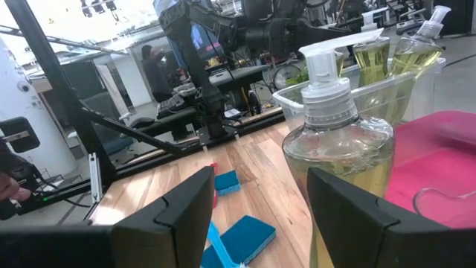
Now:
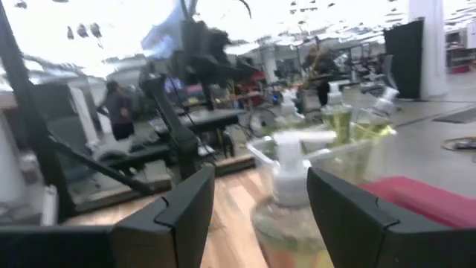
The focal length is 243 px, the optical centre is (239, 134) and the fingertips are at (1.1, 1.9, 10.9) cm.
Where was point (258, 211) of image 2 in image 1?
[289, 141]
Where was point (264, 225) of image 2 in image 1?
[297, 152]
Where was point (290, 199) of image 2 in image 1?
[325, 121]
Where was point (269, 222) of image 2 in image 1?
[303, 147]
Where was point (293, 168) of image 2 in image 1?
[326, 85]
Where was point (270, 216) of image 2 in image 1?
[304, 141]
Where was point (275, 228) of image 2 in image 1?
[309, 154]
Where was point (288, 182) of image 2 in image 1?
[321, 102]
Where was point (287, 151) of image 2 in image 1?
[318, 64]
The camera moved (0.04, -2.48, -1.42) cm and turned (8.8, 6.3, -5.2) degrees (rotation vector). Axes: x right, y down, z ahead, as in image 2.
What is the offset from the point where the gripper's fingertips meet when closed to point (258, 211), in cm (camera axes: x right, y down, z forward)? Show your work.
Match in image 1: (289, 141)
Lens distortion: small
Corrected for the turn = (289, 141) rotated by (-8.8, -6.3, 5.2) degrees = (260, 182)
Shift in y = 182 - 211 = -29 px
Pixels from centre = 182 - 134 = 48 px
Depth = (focal length * move down - pixels from centre * move ahead) / shift = (243 * (-2.48) - 48 * (-1.42)) / (-29) = (-602.64 - (-68.16)) / (-29) = -534.48 / (-29) = 18.4 cm
Right of the camera = (x - centre x) * depth / focal length = (258 - 239) * 18.4 / 243 = 1.4 cm
Down from the camera = (y - centre y) * depth / focal length = (211 - 134) * 18.4 / 243 = 5.8 cm
From the fingertips = (right, down, depth) - fingertips = (1.4, 5.8, 18.4) - (1.1, 1.9, 10.9) = (0.3, 3.9, 7.5) cm
Would the fingertips close on that exact spot? no
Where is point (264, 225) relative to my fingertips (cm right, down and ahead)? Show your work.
Match in image 1: (297, 152)
Lens distortion: small
Corrected for the turn = (297, 152) rotated by (-8.8, -6.3, 5.2) degrees = (267, 194)
Shift in y = 194 - 225 = -31 px
Pixels from centre = 194 - 134 = 60 px
Depth = (focal length * move down - pixels from centre * move ahead) / shift = (243 * (-2.48) - 60 * (-1.42)) / (-31) = (-602.64 - (-85.2)) / (-31) = -517.44 / (-31) = 16.7 cm
Right of the camera = (x - centre x) * depth / focal length = (264 - 239) * 16.7 / 243 = 1.7 cm
Down from the camera = (y - centre y) * depth / focal length = (225 - 134) * 16.7 / 243 = 6.3 cm
From the fingertips = (right, down, depth) - fingertips = (1.7, 6.3, 16.7) - (1.1, 1.9, 10.9) = (0.6, 4.4, 5.8) cm
Would the fingertips close on that exact spot? no
